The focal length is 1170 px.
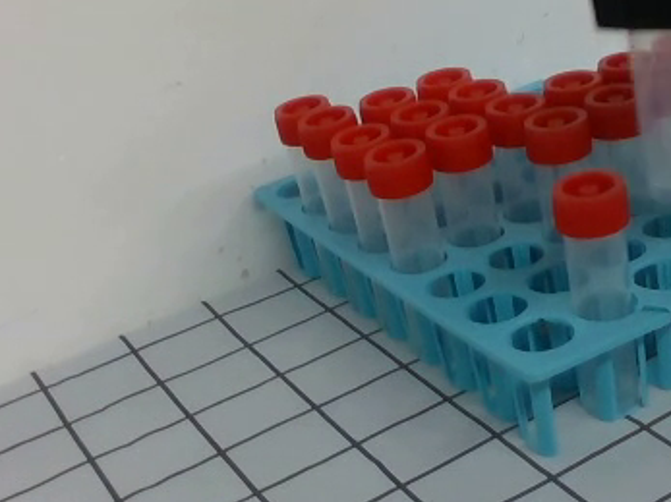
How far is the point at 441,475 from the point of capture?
0.481 meters

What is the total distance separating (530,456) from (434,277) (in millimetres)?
98

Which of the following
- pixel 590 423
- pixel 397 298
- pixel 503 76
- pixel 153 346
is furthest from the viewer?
pixel 503 76

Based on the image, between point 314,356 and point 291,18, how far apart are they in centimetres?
18.8

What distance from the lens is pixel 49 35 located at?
59.1 centimetres

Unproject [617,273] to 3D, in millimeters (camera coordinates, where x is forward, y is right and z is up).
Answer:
(459, 112, -9)

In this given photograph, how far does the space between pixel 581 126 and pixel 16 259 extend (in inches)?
11.59

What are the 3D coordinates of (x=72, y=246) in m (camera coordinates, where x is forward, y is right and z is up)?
(0.628, -0.135, 0.002)

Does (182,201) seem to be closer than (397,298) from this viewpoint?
No

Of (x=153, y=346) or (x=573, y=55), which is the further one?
(x=573, y=55)

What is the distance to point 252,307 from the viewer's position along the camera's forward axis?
0.656 m

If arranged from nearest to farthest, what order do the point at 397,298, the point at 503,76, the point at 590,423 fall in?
the point at 590,423 → the point at 397,298 → the point at 503,76

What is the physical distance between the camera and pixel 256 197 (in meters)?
0.670

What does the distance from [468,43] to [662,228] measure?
0.226 metres

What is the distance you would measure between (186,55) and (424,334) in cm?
19.8

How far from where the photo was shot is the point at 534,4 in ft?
2.391

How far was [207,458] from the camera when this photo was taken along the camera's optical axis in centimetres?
53.0

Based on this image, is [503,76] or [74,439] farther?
[503,76]

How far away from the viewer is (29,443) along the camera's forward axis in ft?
1.878

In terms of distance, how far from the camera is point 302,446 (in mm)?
522

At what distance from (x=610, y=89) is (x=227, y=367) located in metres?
0.234

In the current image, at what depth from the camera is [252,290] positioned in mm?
676

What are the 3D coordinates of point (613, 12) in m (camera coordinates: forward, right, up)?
(0.431, 0.102, 0.088)
